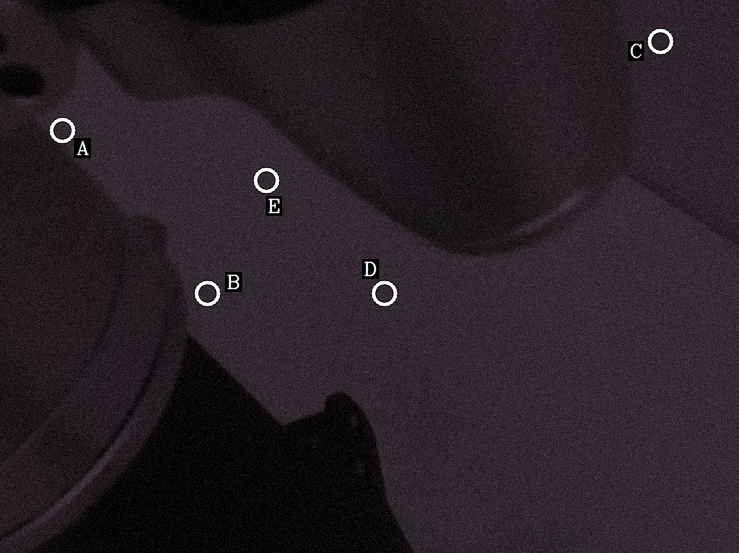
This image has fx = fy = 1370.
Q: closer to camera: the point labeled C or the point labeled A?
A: the point labeled C
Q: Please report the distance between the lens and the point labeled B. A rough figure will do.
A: 51 centimetres
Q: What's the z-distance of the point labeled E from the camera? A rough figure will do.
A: 55 centimetres
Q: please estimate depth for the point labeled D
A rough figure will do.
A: 50 centimetres
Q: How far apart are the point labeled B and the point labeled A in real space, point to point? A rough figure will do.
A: 13 centimetres
